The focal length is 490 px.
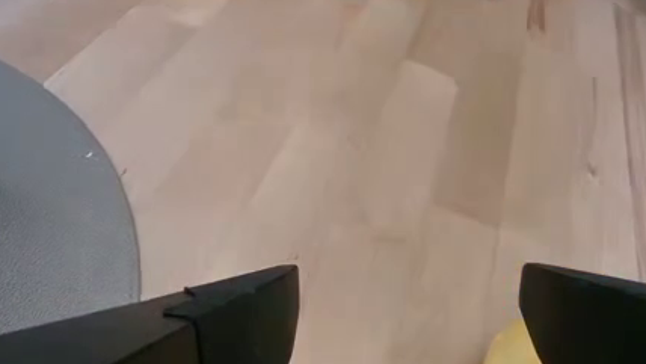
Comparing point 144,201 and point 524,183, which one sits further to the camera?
point 524,183

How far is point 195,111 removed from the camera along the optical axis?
1.091 feet

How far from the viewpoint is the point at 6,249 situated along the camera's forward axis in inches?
9.59

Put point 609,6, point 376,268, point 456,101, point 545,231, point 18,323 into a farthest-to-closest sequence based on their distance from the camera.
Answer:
point 609,6
point 456,101
point 545,231
point 376,268
point 18,323

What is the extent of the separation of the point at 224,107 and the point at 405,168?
5.12 inches

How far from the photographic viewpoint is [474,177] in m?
0.34

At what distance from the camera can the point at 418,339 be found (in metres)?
0.25

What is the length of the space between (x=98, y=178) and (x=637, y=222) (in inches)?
14.51

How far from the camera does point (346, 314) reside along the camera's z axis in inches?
10.01

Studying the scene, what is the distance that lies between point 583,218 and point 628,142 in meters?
0.13

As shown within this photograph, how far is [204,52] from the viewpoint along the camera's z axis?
37.6 cm

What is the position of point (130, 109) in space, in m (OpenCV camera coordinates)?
(-0.121, -0.045, 0.323)

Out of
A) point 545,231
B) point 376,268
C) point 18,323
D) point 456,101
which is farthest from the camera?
point 456,101

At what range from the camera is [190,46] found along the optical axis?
0.38m

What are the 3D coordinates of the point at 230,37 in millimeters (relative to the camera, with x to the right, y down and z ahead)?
(-71, -113, 395)

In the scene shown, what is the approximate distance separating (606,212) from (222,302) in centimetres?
35.9

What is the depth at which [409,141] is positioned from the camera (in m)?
0.36

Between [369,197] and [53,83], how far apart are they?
212mm

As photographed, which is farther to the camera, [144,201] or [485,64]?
[485,64]

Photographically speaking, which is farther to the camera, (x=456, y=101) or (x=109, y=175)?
(x=456, y=101)

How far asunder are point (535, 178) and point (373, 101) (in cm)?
13.6

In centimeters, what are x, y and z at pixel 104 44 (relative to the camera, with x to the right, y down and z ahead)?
(-15.1, -9.5, 35.9)

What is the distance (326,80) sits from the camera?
38.4 centimetres
